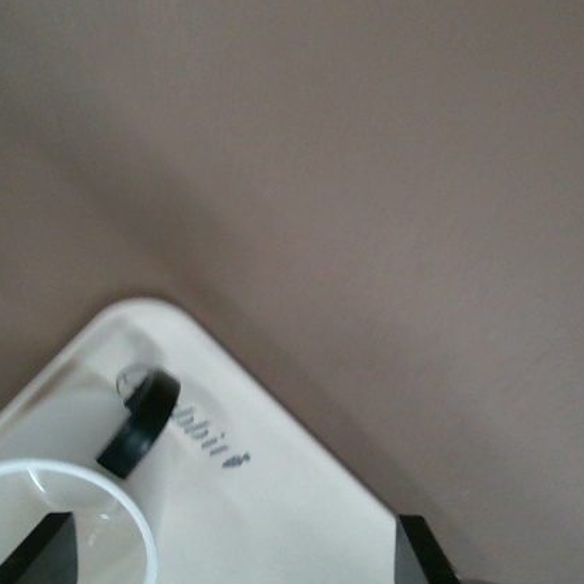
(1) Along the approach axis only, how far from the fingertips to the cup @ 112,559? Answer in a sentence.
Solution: The axial distance from the jaws to the cup @ 112,559 is 10.7 centimeters.
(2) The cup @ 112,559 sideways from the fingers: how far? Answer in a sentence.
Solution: Seen from the wrist camera, the cup @ 112,559 is offset from the fingertips by 7.0 centimeters to the left.
